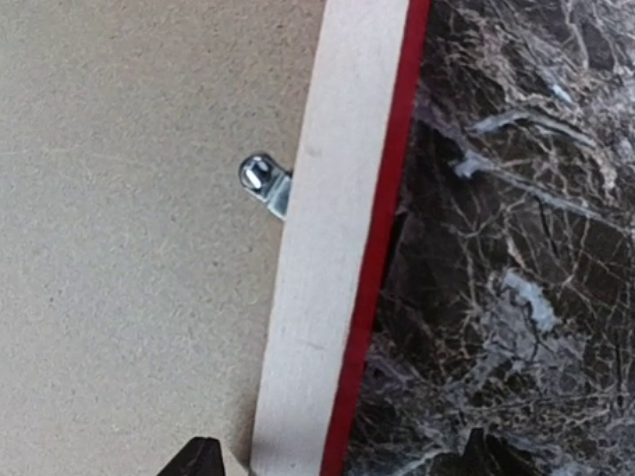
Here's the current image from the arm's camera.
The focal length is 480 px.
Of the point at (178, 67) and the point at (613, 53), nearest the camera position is the point at (613, 53).
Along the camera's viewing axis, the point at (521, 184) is 0.09 m out.
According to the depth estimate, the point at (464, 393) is 0.10 m from the camera.
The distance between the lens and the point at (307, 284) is 0.09 m.
